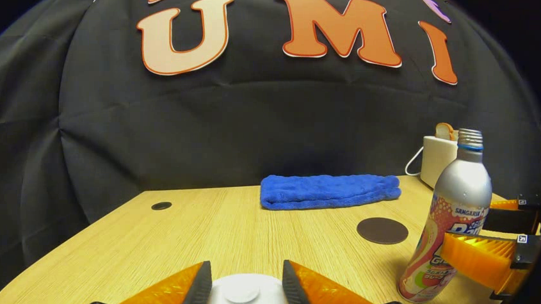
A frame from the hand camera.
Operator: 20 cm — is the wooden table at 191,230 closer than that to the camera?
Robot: no
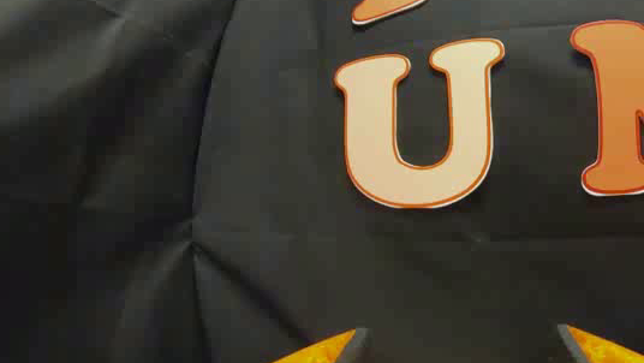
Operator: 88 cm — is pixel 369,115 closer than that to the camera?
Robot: yes
